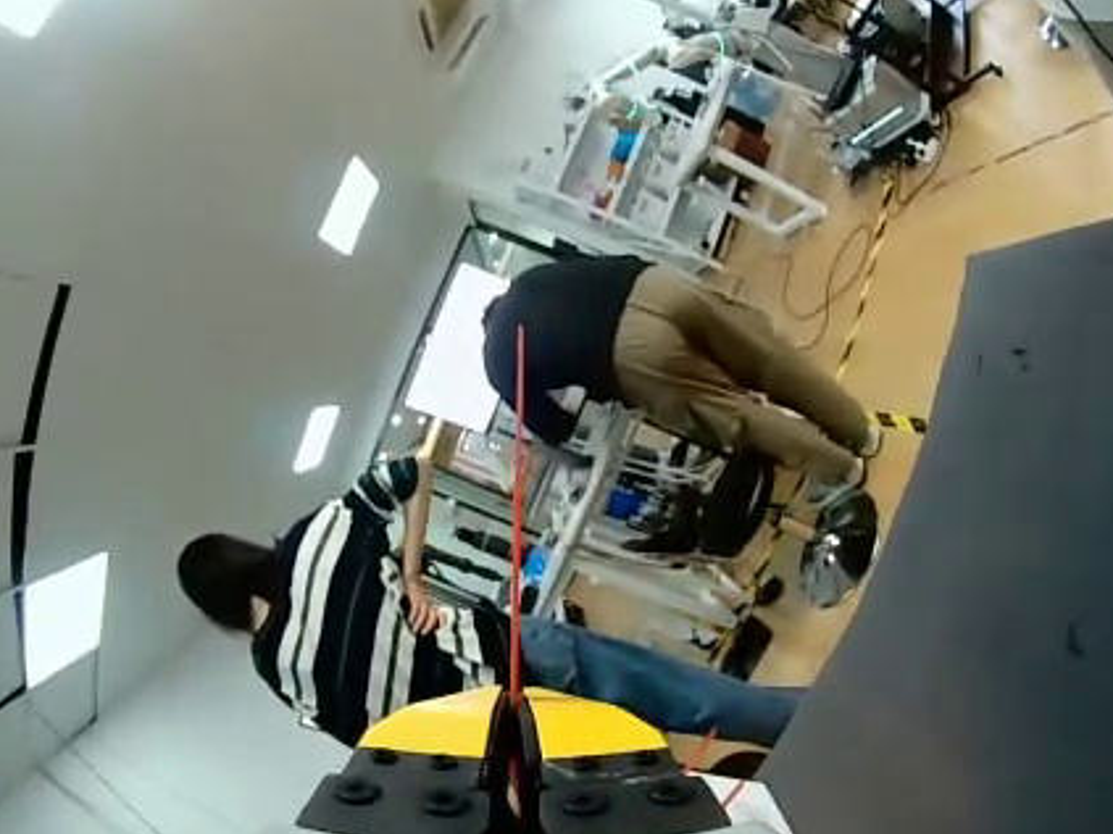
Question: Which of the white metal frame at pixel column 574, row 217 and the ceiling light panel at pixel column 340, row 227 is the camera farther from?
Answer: The white metal frame lies farther out.

